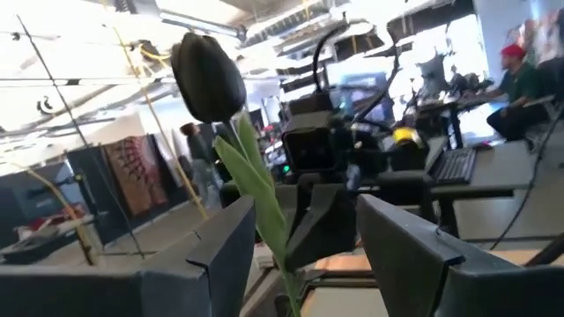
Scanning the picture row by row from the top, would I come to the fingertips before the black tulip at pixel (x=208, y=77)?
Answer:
No
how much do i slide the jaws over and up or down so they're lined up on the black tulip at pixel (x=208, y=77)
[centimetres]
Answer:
4.8 to the left and 4.6 up
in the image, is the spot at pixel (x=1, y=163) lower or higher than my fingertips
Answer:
Higher
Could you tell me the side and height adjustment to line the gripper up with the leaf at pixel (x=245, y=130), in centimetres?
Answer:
3.2 to the left and 1.8 up
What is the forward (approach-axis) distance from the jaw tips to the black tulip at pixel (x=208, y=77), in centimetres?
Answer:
5.0
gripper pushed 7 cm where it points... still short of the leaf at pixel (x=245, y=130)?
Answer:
No
